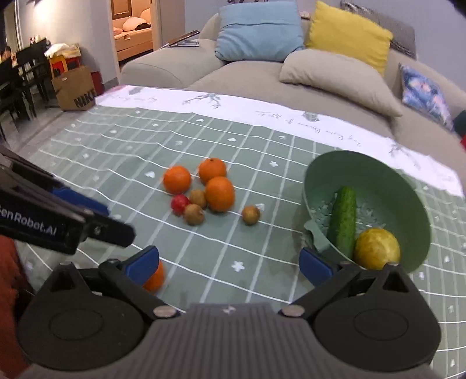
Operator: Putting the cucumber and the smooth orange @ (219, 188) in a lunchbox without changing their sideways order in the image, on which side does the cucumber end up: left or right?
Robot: Right.
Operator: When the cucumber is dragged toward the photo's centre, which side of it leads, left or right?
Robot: Left.
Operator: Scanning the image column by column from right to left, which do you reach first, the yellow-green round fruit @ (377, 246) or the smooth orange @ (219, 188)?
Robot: The yellow-green round fruit.
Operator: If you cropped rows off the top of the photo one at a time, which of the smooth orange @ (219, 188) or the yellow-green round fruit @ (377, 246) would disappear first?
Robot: The smooth orange.
